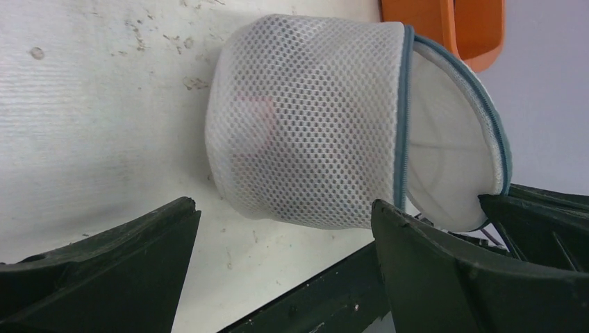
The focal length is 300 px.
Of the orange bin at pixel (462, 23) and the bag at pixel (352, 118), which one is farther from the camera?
The orange bin.
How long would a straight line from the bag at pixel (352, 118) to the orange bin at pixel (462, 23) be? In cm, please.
53.0 cm.
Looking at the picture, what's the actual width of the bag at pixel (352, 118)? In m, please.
0.175 m.
